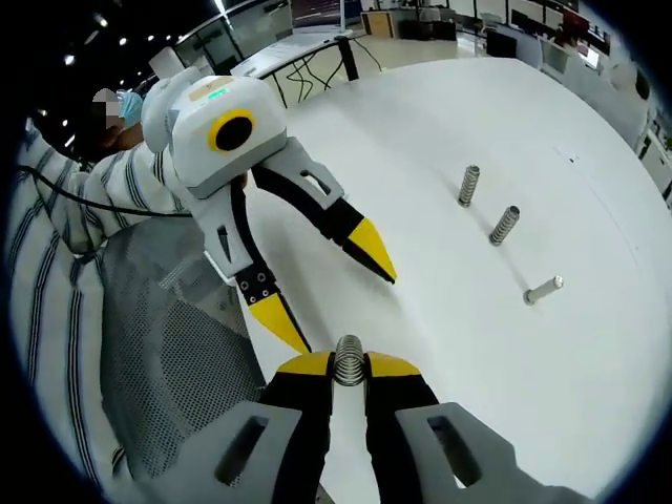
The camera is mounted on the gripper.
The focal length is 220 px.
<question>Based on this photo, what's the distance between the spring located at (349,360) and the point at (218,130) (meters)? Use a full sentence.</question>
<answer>The distance from the spring located at (349,360) to the point at (218,130) is 0.136 m.</answer>
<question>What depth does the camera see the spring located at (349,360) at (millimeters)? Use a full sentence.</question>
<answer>The distance from the camera to the spring located at (349,360) is 108 mm.</answer>
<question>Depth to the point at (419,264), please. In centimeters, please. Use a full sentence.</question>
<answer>Along the camera's viewing axis, the point at (419,264) is 22.0 cm out.</answer>
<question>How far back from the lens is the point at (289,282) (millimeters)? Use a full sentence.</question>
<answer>In this image, the depth of the point at (289,282) is roughly 247 mm.</answer>
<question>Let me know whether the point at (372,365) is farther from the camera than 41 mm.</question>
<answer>Yes.</answer>
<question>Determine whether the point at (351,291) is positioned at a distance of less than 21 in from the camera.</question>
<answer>Yes.</answer>
